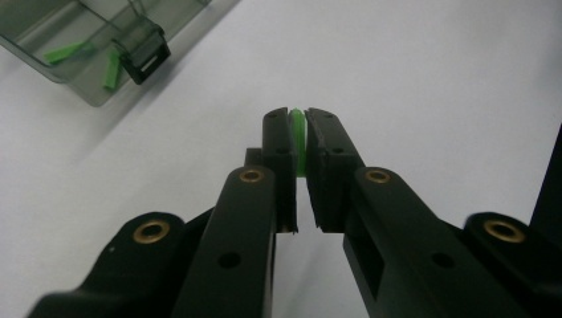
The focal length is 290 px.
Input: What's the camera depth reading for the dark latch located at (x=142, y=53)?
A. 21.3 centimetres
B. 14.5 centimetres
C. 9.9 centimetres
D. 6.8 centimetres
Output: B. 14.5 centimetres
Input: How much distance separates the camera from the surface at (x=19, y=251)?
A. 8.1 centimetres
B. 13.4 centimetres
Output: B. 13.4 centimetres
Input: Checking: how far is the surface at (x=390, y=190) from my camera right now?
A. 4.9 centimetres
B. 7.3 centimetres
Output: B. 7.3 centimetres
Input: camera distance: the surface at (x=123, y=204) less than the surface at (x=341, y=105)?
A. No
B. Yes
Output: B. Yes
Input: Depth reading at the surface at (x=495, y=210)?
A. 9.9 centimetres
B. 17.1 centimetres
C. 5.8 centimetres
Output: B. 17.1 centimetres
